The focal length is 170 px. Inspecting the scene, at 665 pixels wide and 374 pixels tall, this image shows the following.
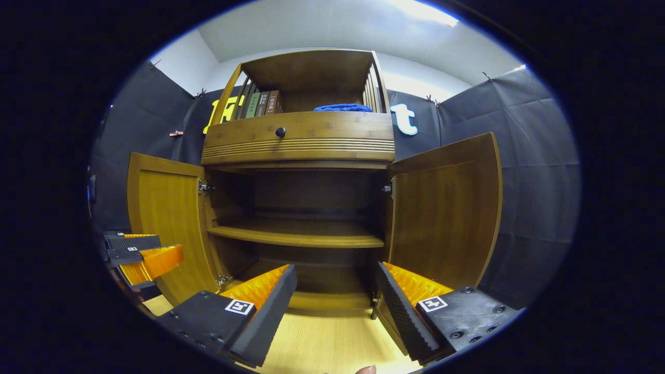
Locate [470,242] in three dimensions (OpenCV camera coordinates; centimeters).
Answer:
(18.2, 7.7, 15.5)

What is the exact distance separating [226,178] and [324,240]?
0.416m

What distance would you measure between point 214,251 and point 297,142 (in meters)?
0.468

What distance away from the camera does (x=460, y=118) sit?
0.791 metres

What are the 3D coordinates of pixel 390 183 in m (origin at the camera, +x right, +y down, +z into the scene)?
(0.140, -0.022, 0.387)

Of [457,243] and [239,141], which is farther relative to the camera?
[239,141]

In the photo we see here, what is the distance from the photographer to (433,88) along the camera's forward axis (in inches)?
40.61

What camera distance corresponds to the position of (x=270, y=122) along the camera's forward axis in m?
0.376

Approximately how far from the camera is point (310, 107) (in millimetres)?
749

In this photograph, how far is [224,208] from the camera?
48.9 cm

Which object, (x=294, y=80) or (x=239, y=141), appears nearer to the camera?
(x=239, y=141)

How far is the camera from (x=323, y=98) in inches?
29.76

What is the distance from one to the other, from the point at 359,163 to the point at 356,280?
568 millimetres

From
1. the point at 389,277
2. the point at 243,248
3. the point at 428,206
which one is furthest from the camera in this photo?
the point at 243,248

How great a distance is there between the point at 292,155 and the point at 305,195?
14.22 inches

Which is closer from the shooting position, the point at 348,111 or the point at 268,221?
the point at 348,111

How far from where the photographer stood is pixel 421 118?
100.1 centimetres

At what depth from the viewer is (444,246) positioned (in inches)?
7.90

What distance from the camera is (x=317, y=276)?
2.168 ft

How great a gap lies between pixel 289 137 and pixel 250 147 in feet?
0.351

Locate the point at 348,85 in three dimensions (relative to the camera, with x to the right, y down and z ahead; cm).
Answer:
(7.7, -62.3, 70.0)

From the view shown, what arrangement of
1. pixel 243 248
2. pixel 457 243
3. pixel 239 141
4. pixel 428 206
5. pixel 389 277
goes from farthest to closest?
pixel 243 248
pixel 239 141
pixel 428 206
pixel 457 243
pixel 389 277

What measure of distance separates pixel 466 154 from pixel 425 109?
47.49 inches
